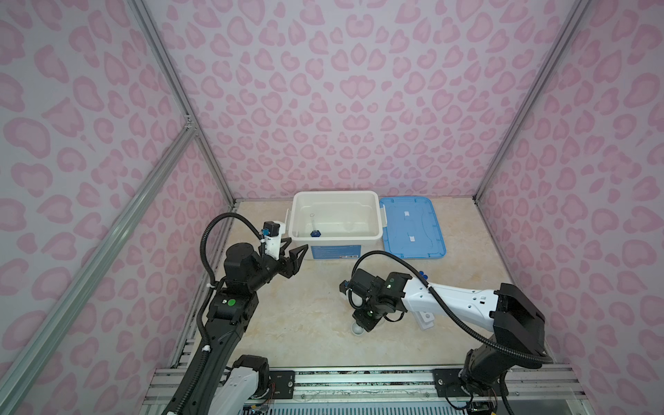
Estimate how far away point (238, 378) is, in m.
0.597
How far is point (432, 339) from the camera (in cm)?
83.1
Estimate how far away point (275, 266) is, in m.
0.637
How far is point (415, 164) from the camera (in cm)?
112.9
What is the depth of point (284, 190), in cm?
122.9
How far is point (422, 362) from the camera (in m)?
0.794
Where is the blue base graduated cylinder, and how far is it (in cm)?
(315, 233), 108.9 cm
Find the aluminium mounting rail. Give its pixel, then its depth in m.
(333, 388), 0.749 m
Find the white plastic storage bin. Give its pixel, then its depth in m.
(337, 225), 1.125 m
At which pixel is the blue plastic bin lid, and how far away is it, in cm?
(412, 230), 110.6 cm
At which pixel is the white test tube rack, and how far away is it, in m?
(426, 319), 0.826 m
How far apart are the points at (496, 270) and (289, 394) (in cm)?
83.9
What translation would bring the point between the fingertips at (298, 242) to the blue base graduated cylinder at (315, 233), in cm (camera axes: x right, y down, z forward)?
1.0, -0.9, 35.7
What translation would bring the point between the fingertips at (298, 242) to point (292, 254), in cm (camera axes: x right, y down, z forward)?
-0.3, 2.0, -8.6
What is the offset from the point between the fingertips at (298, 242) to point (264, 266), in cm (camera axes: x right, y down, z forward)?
-6.3, 4.7, -11.5
